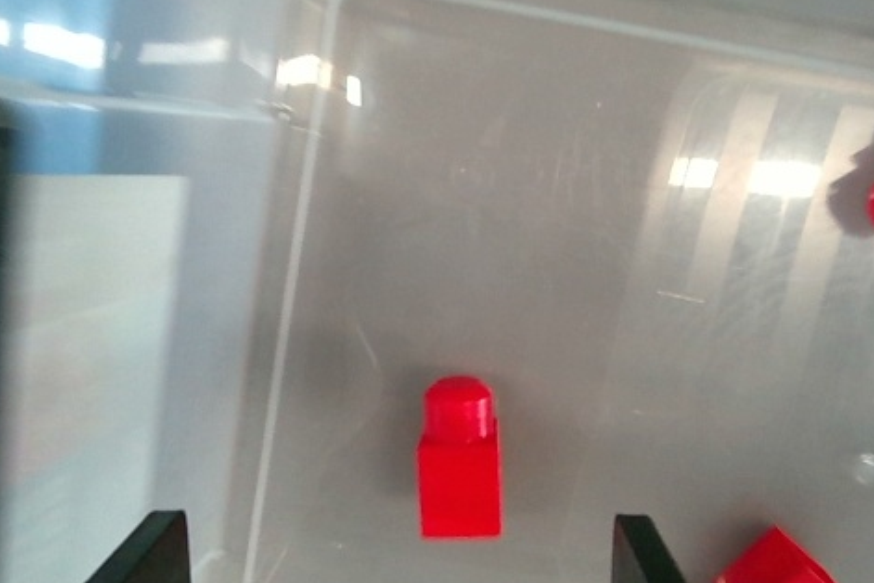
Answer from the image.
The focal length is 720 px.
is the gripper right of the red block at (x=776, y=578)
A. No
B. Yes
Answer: A
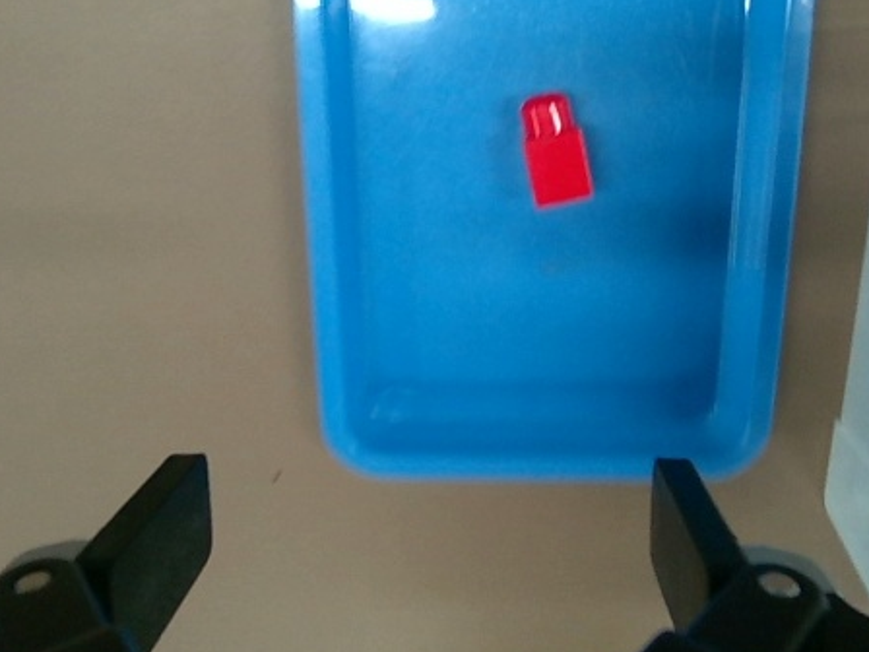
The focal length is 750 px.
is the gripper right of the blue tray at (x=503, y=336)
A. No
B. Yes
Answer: A
